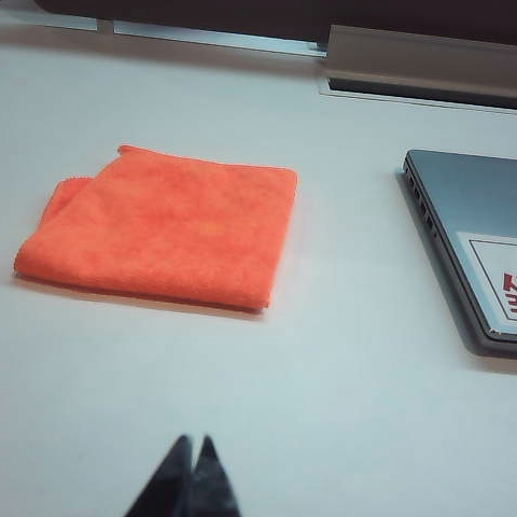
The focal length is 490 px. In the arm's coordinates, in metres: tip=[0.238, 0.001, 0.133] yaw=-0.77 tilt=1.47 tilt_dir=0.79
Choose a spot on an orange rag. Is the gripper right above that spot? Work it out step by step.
Orange rag: at (172, 226)
Spot straight below the gripper: below the image
Gap right in the image ≈ -0.035 m
Gap up in the image ≈ 0.228 m
Image right, in the arm's axes = (cos(yaw), sin(yaw)) = (cos(-0.77), sin(-0.77)) = (0.718, -0.696)
Image up, in the arm's axes = (-sin(yaw), cos(yaw)) = (0.696, 0.718)
Move = gap right × image right + gap up × image up = -0.035 × (0.718, -0.696) + 0.228 × (0.696, 0.718) = (0.134, 0.188) m
New position = tip + move = (0.238, 0.001) + (0.134, 0.188) = (0.372, 0.189) m
Distance to move = √(0.134² + 0.188²) = 0.231 m
Lined up (within 0.02 m)? 0.231 ≥ 0.02, so no
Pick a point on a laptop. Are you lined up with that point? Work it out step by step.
Laptop: at (500, 218)
Spot straight below the gripper: below the image
Gap right in the image ≈ 0.203 m
Gap up in the image ≈ 0.263 m
Image right, in the arm's axes = (cos(yaw), sin(yaw)) = (cos(-0.77), sin(-0.77)) = (0.718, -0.696)
Image up, in the arm's axes = (-sin(yaw), cos(yaw)) = (0.696, 0.718)
Move = gap right × image right + gap up × image up = 0.203 × (0.718, -0.696) + 0.263 × (0.696, 0.718) = (0.329, 0.048) m
New position = tip + move = (0.238, 0.001) + (0.329, 0.048) = (0.567, 0.049) m
Distance to move = √(0.329² + 0.048²) = 0.332 m
Lined up (within 0.02 m)? 0.332 ≥ 0.02, so no
